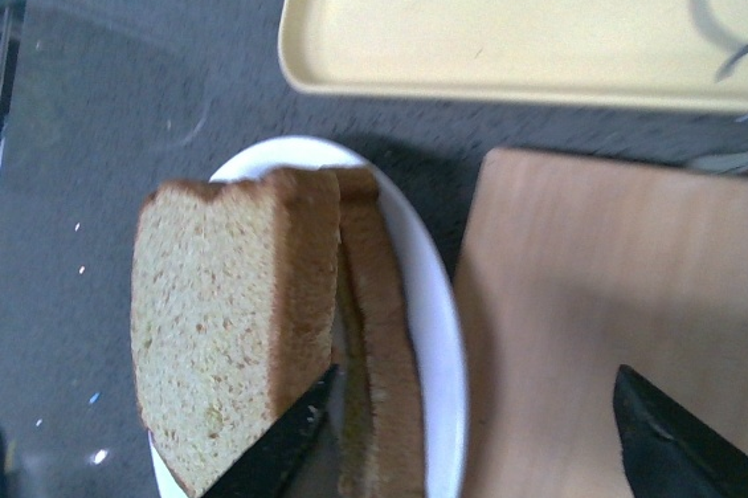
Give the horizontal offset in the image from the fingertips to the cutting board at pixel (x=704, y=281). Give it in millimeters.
Right 57 mm

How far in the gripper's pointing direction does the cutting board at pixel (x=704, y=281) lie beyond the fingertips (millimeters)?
28 mm

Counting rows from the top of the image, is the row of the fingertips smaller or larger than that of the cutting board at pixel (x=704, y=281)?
Larger

